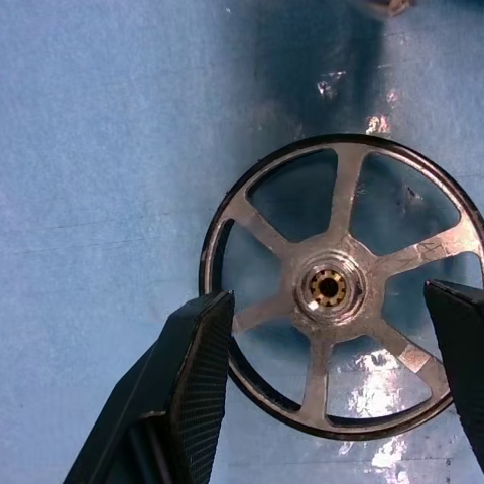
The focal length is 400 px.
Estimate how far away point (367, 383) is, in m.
0.138
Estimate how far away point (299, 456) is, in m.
0.151
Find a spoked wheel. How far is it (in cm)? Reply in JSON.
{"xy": [334, 279], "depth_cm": 11.4}
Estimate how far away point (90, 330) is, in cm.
15.2
